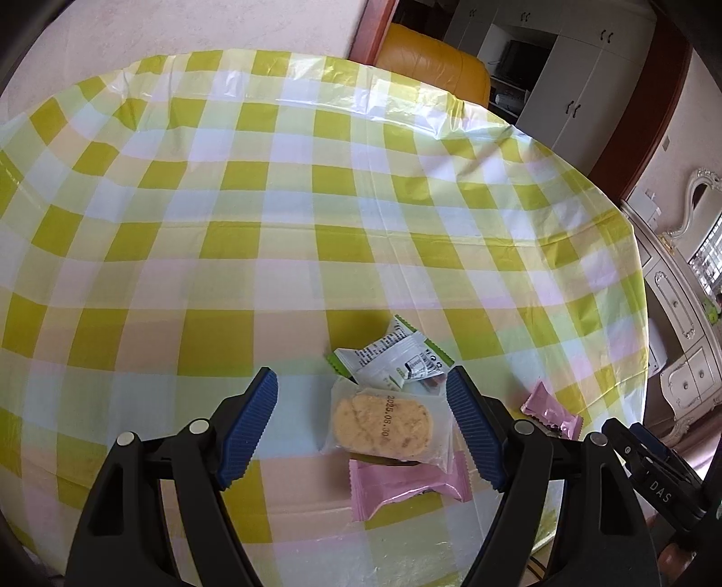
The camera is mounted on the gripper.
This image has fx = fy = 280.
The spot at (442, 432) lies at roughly 0.145 metres from the camera.
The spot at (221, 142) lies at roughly 0.292 metres from the camera.
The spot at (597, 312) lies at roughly 0.300 metres from the camera.
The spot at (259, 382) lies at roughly 0.097 metres from the camera.
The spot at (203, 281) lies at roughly 0.204 metres from the camera.
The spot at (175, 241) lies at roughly 0.219 metres from the camera.
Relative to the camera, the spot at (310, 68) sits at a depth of 0.313 metres.
